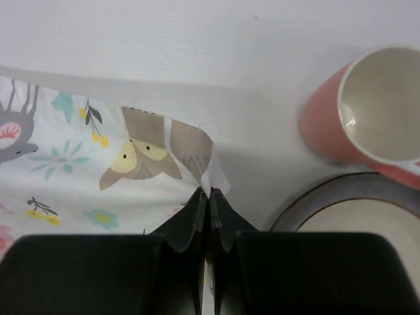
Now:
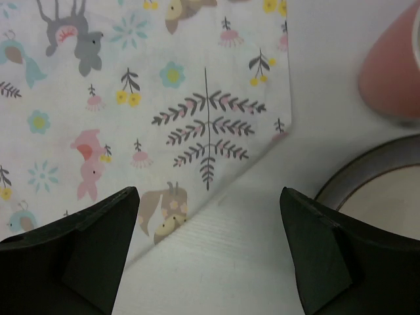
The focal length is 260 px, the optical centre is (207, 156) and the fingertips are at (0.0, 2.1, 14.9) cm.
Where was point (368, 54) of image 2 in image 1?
[305, 102]
